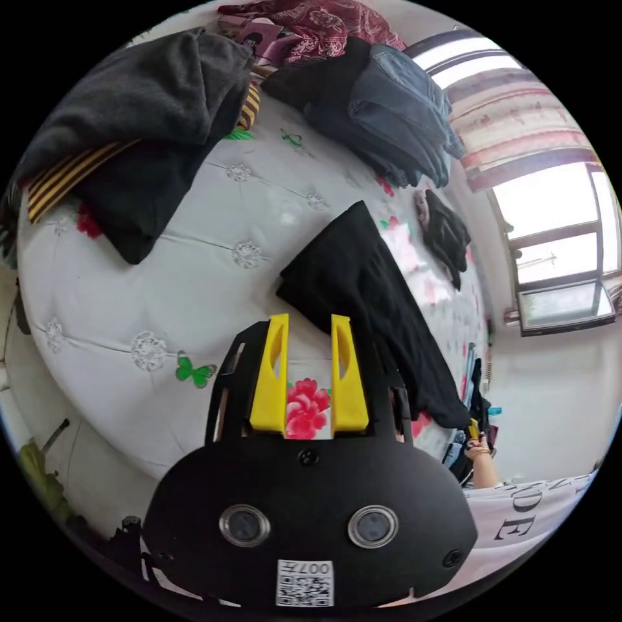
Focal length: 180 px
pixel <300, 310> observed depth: 203 millimeters
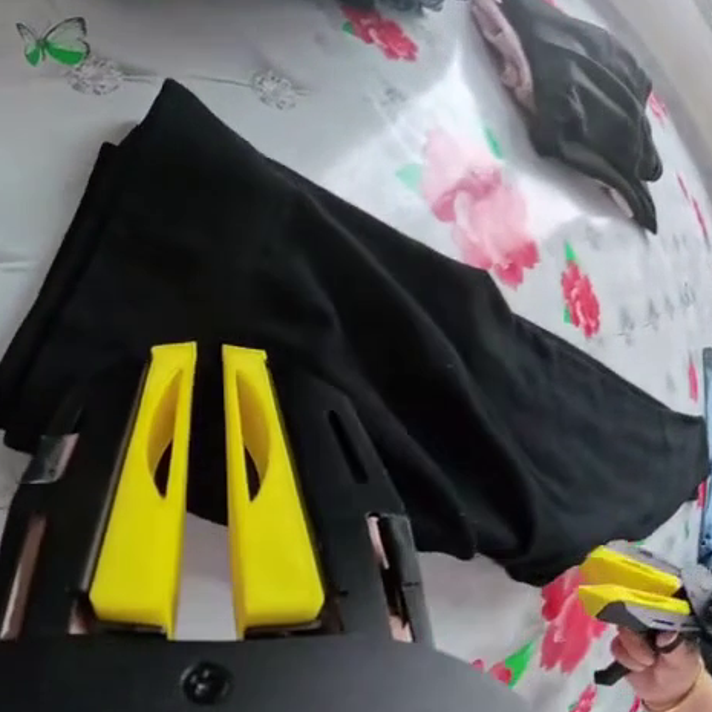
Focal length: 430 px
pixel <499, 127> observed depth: 398 millimeters
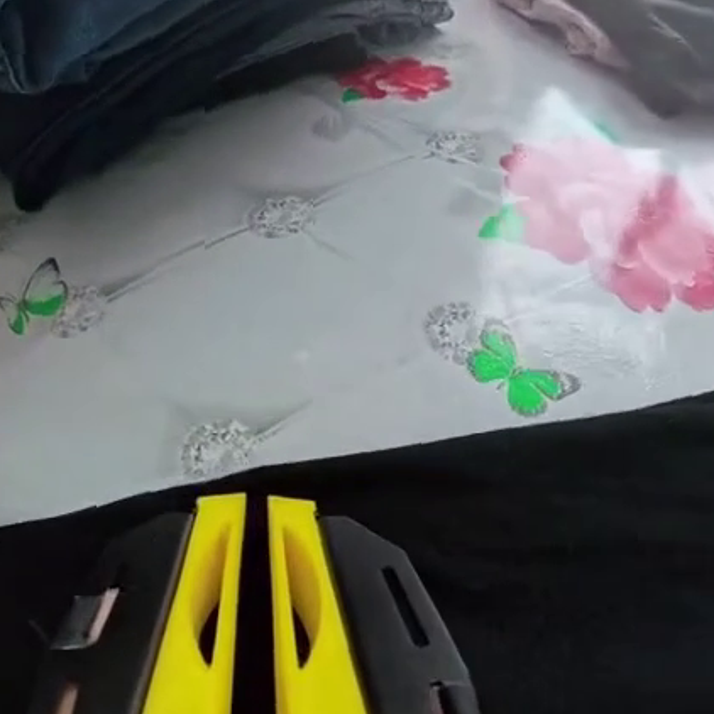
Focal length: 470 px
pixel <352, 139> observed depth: 283 millimeters
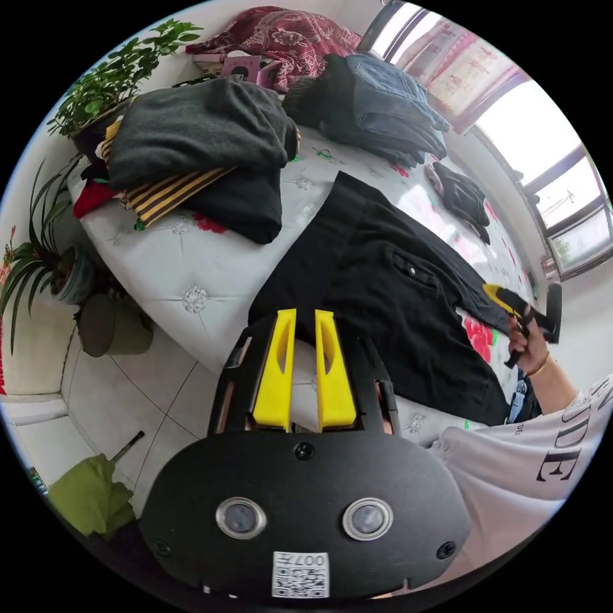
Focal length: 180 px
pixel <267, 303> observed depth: 207 millimeters
